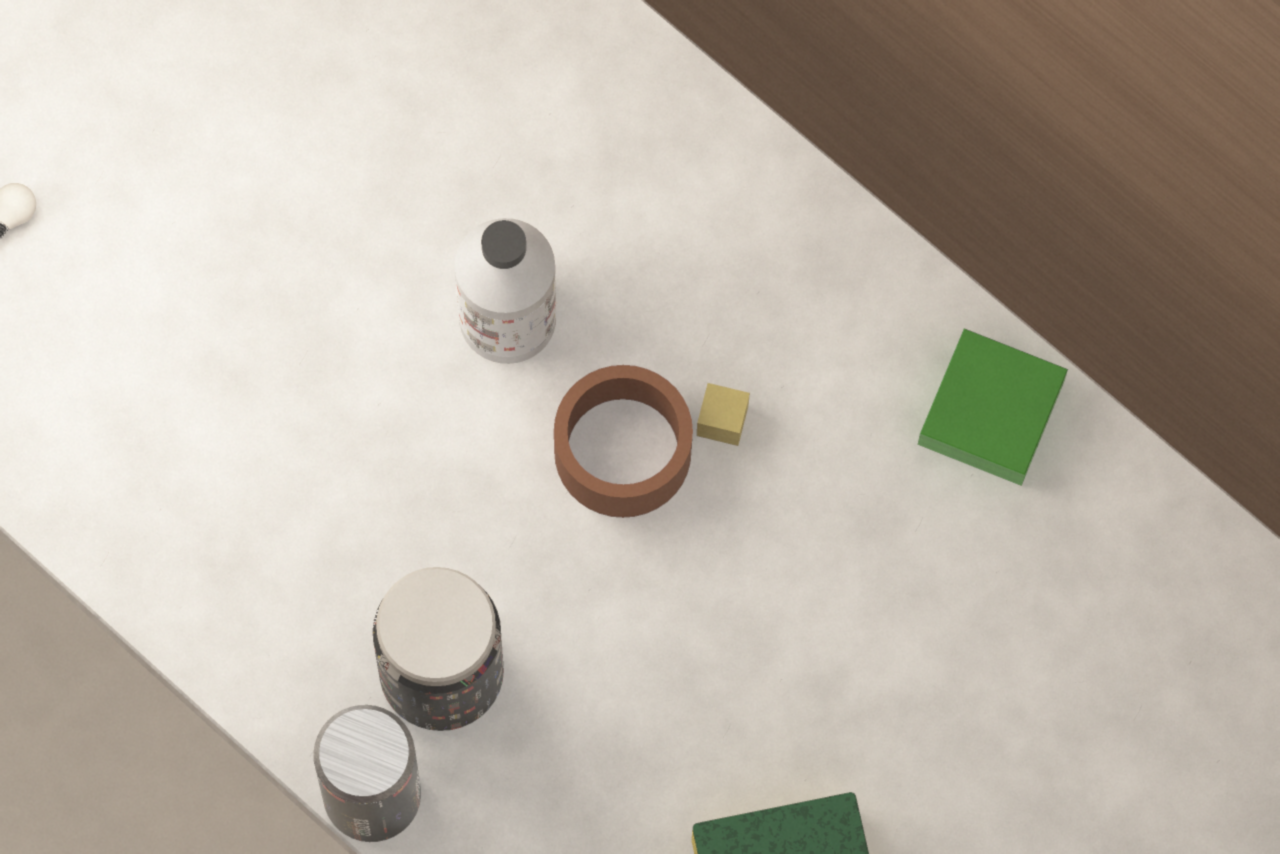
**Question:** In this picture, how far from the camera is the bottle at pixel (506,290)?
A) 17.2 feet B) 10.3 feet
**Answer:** B) 10.3 feet

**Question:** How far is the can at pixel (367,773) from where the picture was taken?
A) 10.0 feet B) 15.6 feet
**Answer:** A) 10.0 feet

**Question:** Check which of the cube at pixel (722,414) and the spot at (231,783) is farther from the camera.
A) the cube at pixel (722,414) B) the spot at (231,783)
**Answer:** B) the spot at (231,783)

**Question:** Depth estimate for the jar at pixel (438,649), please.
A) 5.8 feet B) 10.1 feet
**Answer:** B) 10.1 feet

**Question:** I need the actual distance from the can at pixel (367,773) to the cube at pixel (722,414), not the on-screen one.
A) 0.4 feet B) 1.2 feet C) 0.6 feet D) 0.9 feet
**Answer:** B) 1.2 feet

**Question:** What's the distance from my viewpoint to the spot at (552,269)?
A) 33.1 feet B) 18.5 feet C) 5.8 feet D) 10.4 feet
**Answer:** D) 10.4 feet

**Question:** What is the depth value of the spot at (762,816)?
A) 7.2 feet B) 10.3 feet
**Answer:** B) 10.3 feet

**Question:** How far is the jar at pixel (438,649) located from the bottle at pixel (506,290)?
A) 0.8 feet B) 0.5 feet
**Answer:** A) 0.8 feet

